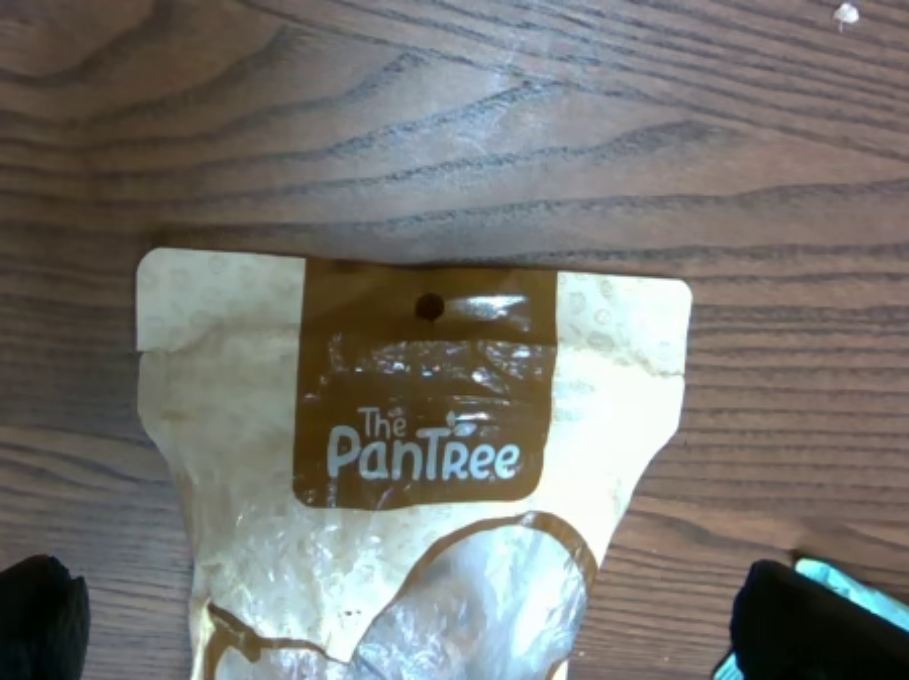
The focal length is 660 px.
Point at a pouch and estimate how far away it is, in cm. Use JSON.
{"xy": [417, 404], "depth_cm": 17.3}
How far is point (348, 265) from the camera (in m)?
0.18
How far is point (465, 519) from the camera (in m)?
0.19
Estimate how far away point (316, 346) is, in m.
0.17
